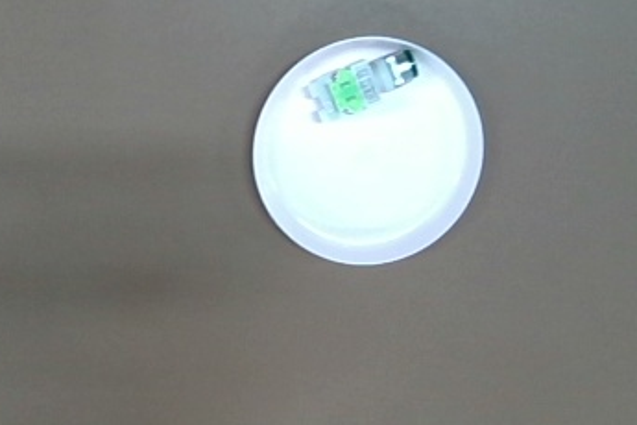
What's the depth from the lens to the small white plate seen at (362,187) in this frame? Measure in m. 0.594 meters
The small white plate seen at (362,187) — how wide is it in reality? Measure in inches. 7.3 inches
